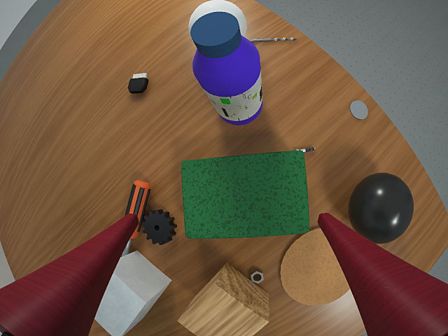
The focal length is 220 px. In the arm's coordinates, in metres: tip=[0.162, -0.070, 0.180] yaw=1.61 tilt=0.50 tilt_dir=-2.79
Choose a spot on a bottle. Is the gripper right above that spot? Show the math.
Bottle: at (227, 68)
Where the gripper would land: (245, 207)
Error right in the image ≈ -0.004 m
Error up in the image ≈ 0.092 m
Image right, in the arm's axes = (cos(yaw), sin(yaw)) = (cos(1.61), sin(1.61)) = (-0.039, 0.999)
Image up, in the arm's axes = (-sin(yaw), cos(yaw)) = (-0.999, -0.039)
Move = error right · image right + error up · image up = -0.004 · (-0.039, 0.999) + 0.092 · (-0.999, -0.039) = (-0.092, -0.008) m
Target = tip + move = (0.162, -0.070) + (-0.092, -0.008) = (0.070, -0.078) m
Length of the move = √((-0.092)² + (-0.008)²) = 0.092 m
Lined up (within 0.02 m)? 0.092 ≥ 0.02, so no
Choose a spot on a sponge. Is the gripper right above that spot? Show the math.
Sponge: at (246, 196)
Where the gripper would land: (245, 207)
Error right in the image ≈ 0.000 m
Error up in the image ≈ 0.009 m
Image right, in the arm's axes = (cos(yaw), sin(yaw)) = (cos(1.61), sin(1.61)) = (-0.039, 0.999)
Image up, in the arm's axes = (-sin(yaw), cos(yaw)) = (-0.999, -0.039)
Move = error right · image right + error up · image up = 0.000 · (-0.039, 0.999) + 0.009 · (-0.999, -0.039) = (-0.009, 0.000) m
Target = tip + move = (0.162, -0.070) + (-0.009, 0.000) = (0.153, -0.070) m
Length of the move = √((-0.009)² + 0.000²) = 0.009 m
Lined up (within 0.02 m)? 0.009 < 0.02, so yes
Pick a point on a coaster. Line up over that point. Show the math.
Coaster: at (312, 270)
Where the gripper would land: (245, 207)
Error right in the image ≈ 0.068 m
Error up in the image ≈ -0.073 m
Image right, in the arm's axes = (cos(yaw), sin(yaw)) = (cos(1.61), sin(1.61)) = (-0.039, 0.999)
Image up, in the arm's axes = (-sin(yaw), cos(yaw)) = (-0.999, -0.039)
Move = error right · image right + error up · image up = 0.068 · (-0.039, 0.999) + (-0.073) · (-0.999, -0.039) = (0.070, 0.071) m
Target = tip + move = (0.162, -0.070) + (0.070, 0.071) = (0.232, 0.001) m
Length of the move = √(0.070² + 0.071²) = 0.100 m
Lined up before moving (within 0.02 m)? 0.100 ≥ 0.02, so no
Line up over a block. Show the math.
Block: at (227, 306)
Where the gripper would land: (245, 207)
Error right in the image ≈ -0.012 m
Error up in the image ≈ -0.085 m
Image right, in the arm's axes = (cos(yaw), sin(yaw)) = (cos(1.61), sin(1.61)) = (-0.039, 0.999)
Image up, in the arm's axes = (-sin(yaw), cos(yaw)) = (-0.999, -0.039)
Move = error right · image right + error up · image up = -0.012 · (-0.039, 0.999) + (-0.085) · (-0.999, -0.039) = (0.085, -0.009) m
Target = tip + move = (0.162, -0.070) + (0.085, -0.009) = (0.247, -0.079) m
Length of the move = √(0.085² + (-0.009)²) = 0.085 m
Lined up before moving (within 0.02 m)? 0.085 ≥ 0.02, so no
